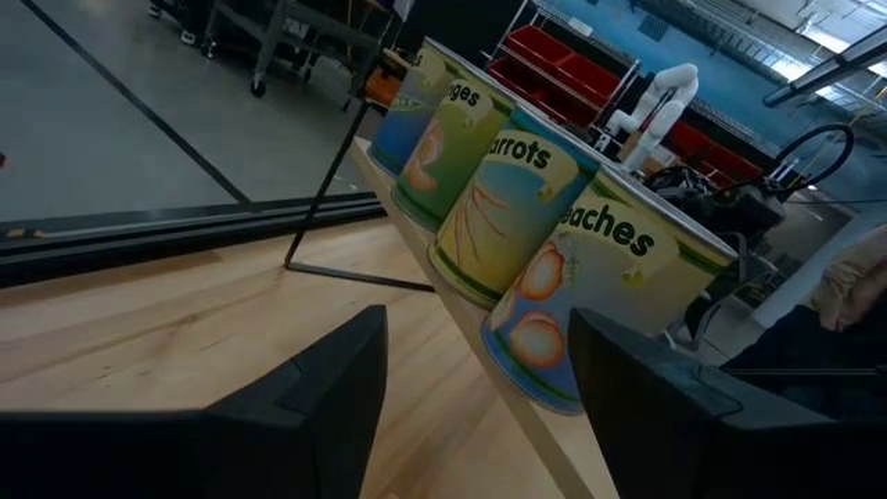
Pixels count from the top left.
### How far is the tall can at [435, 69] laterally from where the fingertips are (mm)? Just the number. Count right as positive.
-19

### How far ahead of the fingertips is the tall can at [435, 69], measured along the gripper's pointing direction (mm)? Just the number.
253

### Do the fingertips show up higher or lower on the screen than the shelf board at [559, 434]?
higher

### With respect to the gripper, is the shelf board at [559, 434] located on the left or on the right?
right

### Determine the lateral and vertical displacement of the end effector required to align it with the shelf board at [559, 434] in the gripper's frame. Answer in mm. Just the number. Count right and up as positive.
[38, -84]

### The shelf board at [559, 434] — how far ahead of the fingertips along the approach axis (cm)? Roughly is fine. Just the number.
6

